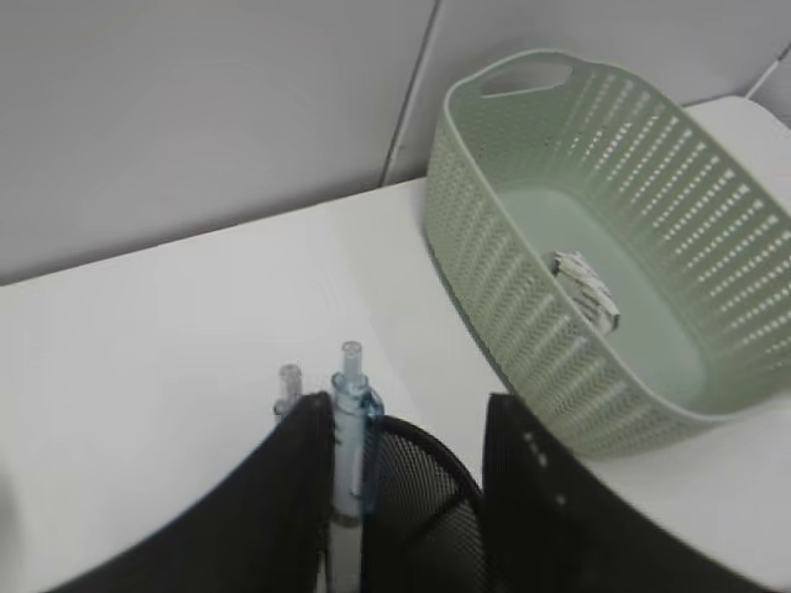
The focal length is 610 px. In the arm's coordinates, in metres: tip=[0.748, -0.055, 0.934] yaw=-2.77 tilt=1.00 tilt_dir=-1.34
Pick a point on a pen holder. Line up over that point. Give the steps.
Pen holder: at (420, 520)
Where the gripper would land: (311, 573)
Offset right in the picture ≈ 0.024 m
Offset up in the picture ≈ 0.003 m
Picture right, in the arm's axes = (cos(yaw), sin(yaw)) = (cos(-2.77), sin(-2.77)) = (-0.932, -0.363)
Picture up, in the arm's axes = (-sin(yaw), cos(yaw)) = (0.363, -0.932)
Move = offset right × picture right + offset up × picture up = 0.024 × (-0.932, -0.363) + 0.003 × (0.363, -0.932) = (-0.021, -0.012) m
Goal = tip + move = (0.748, -0.055) + (-0.021, -0.012) = (0.727, -0.067) m
Length of the move = √((-0.021)² + (-0.012)²) = 0.024 m
Lined up to begin with (within 0.02 m)? 0.024 ≥ 0.02, so no
